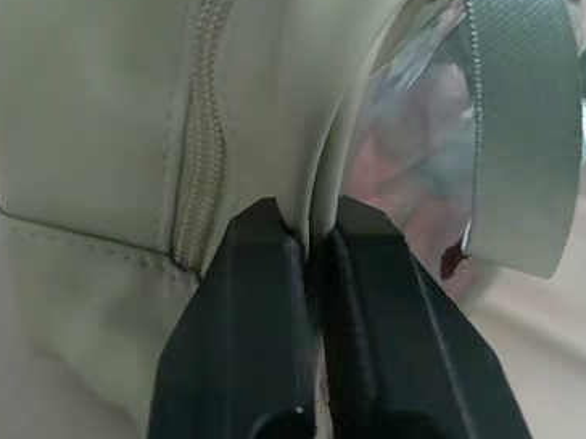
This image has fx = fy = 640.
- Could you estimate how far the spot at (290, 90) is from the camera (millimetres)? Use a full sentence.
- Relative to the camera, the spot at (290, 90) sits at a depth of 80 millimetres.
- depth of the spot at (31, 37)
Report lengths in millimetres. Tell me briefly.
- The depth of the spot at (31, 37) is 126 millimetres.
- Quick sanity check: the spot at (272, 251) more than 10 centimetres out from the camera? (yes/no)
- No.
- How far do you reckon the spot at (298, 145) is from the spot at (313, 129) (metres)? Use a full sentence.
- The segment joining the spot at (298, 145) and the spot at (313, 129) has a length of 0.003 metres.
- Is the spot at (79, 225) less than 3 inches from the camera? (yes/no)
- No.
